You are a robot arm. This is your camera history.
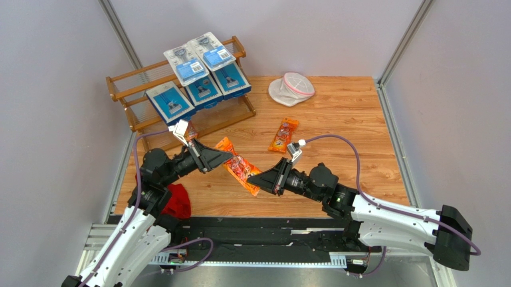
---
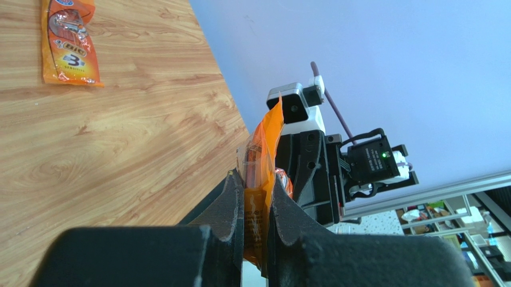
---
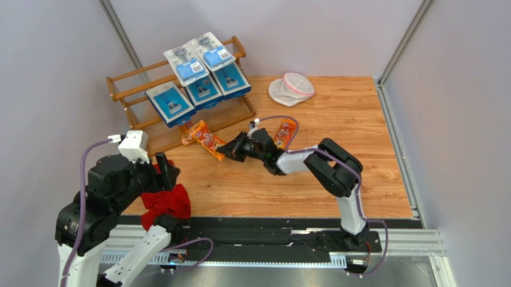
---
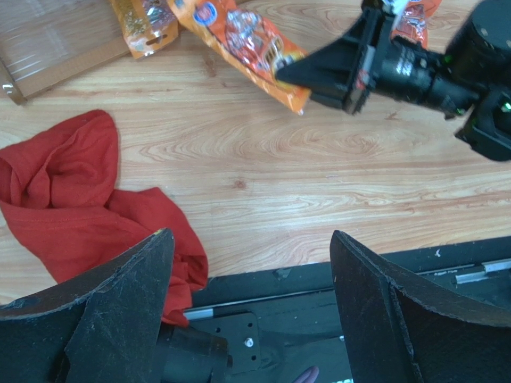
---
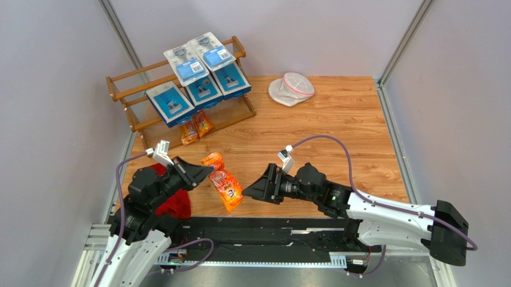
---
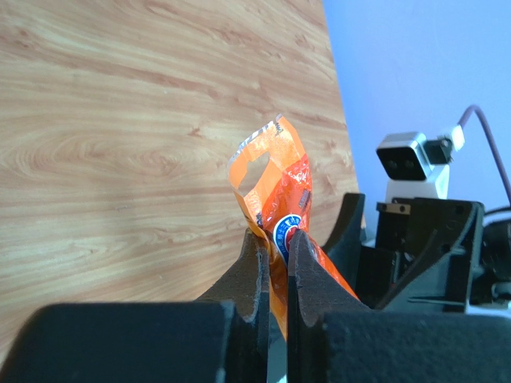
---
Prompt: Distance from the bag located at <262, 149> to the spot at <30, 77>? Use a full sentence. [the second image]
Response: The 3D distance between the spot at <30, 77> and the bag located at <262, 149> comes to 36.6 cm.

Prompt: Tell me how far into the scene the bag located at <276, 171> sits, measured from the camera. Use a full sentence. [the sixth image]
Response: As far as I can tell, the bag located at <276, 171> is 13.1 cm from the camera.

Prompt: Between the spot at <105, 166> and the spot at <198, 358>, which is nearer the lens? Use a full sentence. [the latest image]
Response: Comparing how far the spot at <198, 358> and the spot at <105, 166> are from the camera, the nearer is the spot at <198, 358>.

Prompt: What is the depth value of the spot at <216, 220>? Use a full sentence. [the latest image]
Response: Relative to the camera, the spot at <216, 220> sits at a depth of 45.6 cm.

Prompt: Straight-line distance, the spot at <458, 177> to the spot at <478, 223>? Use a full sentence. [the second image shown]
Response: The real-world distance between the spot at <458, 177> and the spot at <478, 223> is approximately 308.7 cm.

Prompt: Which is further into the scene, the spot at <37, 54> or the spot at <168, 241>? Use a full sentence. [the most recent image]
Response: From the camera's viewpoint, the farther of the spot at <37, 54> and the spot at <168, 241> is the spot at <168, 241>.

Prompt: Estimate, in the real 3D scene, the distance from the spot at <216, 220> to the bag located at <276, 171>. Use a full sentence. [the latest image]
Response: The distance separating the spot at <216, 220> and the bag located at <276, 171> is roughly 33.4 cm.

